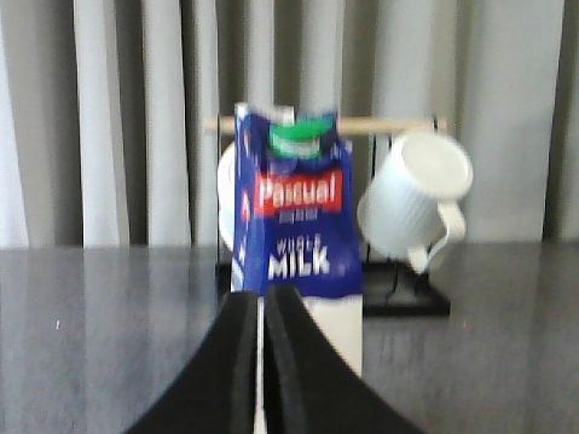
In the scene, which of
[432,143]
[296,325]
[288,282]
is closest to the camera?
[296,325]

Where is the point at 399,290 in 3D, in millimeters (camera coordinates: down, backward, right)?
(75, -614, 112)

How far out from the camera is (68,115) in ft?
2.475

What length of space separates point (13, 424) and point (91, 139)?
419 millimetres

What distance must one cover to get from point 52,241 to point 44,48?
0.801 feet

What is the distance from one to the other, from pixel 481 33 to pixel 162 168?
459mm

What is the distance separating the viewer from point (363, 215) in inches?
22.94

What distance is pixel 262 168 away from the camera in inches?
11.95

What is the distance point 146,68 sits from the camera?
723 mm

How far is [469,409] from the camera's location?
425 mm

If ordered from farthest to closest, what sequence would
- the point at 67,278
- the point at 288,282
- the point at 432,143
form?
the point at 67,278 > the point at 432,143 > the point at 288,282

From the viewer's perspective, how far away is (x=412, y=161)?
52.3 cm

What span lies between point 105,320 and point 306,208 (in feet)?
1.002

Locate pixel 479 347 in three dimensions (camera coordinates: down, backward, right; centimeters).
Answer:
(11.0, -51.7, 16.0)

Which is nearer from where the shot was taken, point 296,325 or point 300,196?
point 296,325

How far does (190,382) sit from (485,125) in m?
0.798

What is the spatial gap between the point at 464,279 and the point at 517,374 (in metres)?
0.218

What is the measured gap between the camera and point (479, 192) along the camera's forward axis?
2.748ft

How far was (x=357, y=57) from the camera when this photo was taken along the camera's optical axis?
30.63 inches

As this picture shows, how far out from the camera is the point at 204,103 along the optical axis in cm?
73.0

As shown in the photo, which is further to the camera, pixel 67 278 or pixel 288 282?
pixel 67 278

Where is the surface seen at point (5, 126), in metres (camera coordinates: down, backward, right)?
(-0.110, -0.709, -0.345)

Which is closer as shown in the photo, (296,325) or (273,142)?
(296,325)
